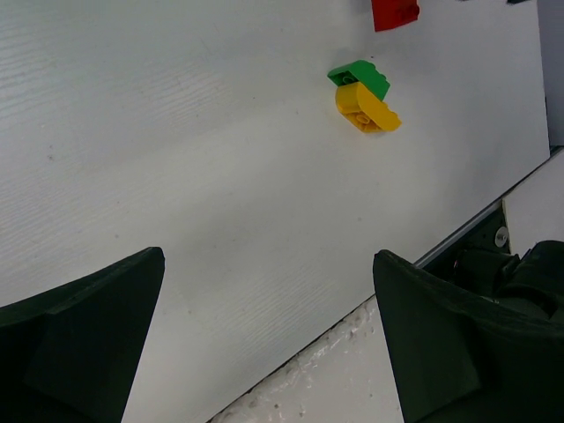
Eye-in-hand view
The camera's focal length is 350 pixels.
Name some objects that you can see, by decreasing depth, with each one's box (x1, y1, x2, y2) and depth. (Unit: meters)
1. yellow toy block: [336, 82, 401, 132], 0.303 m
2. green toy block: [328, 60, 390, 100], 0.299 m

